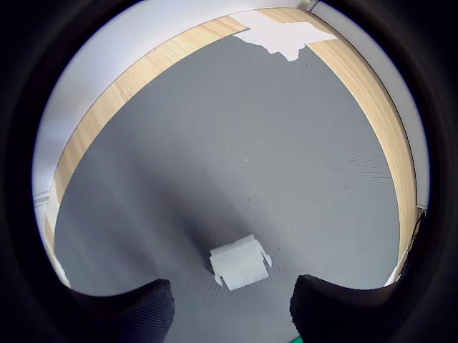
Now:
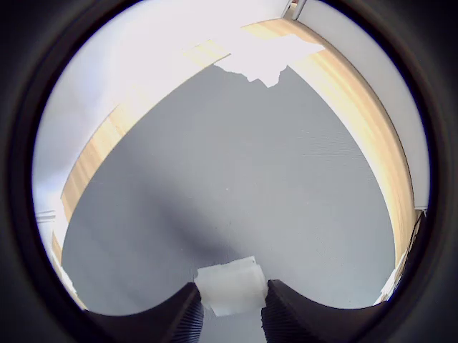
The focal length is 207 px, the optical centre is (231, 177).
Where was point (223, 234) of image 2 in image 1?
[239, 212]
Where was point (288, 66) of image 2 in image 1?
[306, 46]
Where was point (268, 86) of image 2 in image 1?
[288, 60]
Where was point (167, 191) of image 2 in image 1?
[175, 159]
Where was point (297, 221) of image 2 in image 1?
[318, 200]
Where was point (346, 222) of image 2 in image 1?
[362, 206]
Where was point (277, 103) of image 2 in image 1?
[297, 76]
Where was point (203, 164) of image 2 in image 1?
[219, 130]
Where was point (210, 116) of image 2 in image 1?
[228, 81]
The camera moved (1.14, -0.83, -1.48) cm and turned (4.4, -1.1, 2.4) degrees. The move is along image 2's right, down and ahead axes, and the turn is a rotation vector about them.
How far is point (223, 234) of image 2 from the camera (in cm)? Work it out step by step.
In image 1: (239, 212)
Lens distortion: small
Corrected for the turn = (239, 212) rotated by (-4.4, 1.1, -2.4) degrees = (245, 228)
Disparity in x = 245 - 223 = 22 px
Pixels from centre = 245 - 231 = 14 px
Depth = (focal length * move right - pixels from centre * move ahead) / disparity = (207 * 1.14 - 14 * (-1.48)) / 22 = (235.98 - (-20.72)) / 22 = 256.7 / 22 = 11.7 cm
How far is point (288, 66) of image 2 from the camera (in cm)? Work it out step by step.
In image 1: (306, 46)
Lens distortion: too large to triangulate
Depth by eye ≈ 12.9 cm
